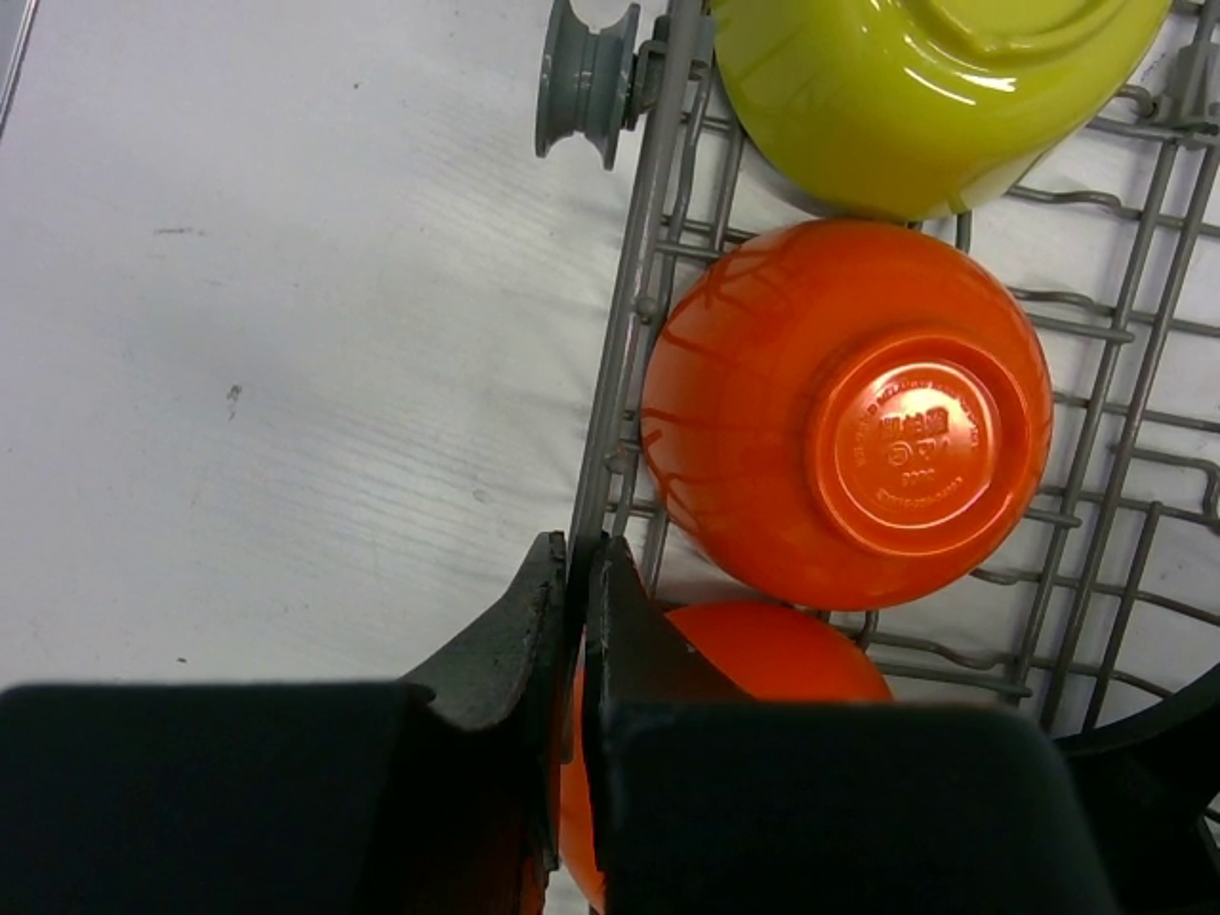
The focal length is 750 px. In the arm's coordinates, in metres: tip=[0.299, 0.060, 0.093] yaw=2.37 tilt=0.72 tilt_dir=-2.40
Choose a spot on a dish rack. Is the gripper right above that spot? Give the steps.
Dish rack: pixel (1125, 513)
Spot straight below the gripper: (578, 514)
Gap right in the picture ≈ 0.174 m
Gap up in the picture ≈ 0.000 m
Picture right, in the arm's axes = (cos(yaw), sin(yaw)) = (cos(2.37), sin(2.37)) = (-0.717, 0.697)
Picture up, in the arm's axes = (-sin(yaw), cos(yaw)) = (-0.697, -0.717)
Move = gap right · picture right + gap up · picture up = 0.174 · (-0.717, 0.697) + 0.000 · (-0.697, -0.717) = (-0.125, 0.121) m
Target = tip + move = (0.299, 0.060) + (-0.125, 0.121) = (0.174, 0.181) m
Length of the move = √((-0.125)² + 0.121²) = 0.174 m
Lined up (within 0.02 m)? 0.174 ≥ 0.02, so no
